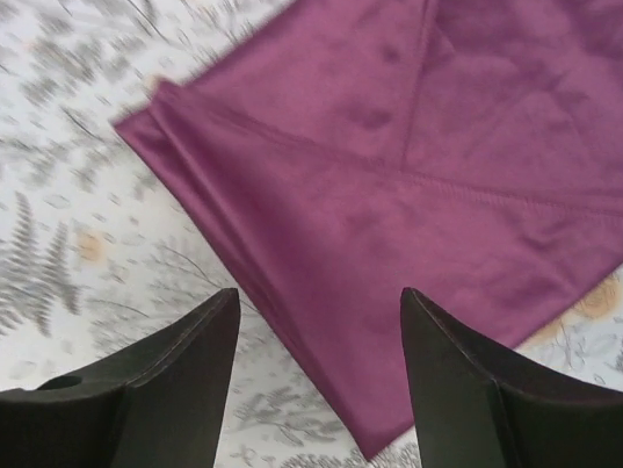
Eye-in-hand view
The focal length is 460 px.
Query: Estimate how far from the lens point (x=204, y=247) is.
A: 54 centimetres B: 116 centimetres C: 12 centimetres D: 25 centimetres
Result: D: 25 centimetres
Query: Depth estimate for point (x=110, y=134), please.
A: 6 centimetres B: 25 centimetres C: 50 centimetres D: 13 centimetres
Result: B: 25 centimetres
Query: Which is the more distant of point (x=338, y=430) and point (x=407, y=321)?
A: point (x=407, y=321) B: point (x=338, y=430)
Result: B: point (x=338, y=430)
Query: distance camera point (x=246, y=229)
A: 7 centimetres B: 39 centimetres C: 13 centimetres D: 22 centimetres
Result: D: 22 centimetres
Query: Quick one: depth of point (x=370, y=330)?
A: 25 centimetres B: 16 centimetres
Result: A: 25 centimetres
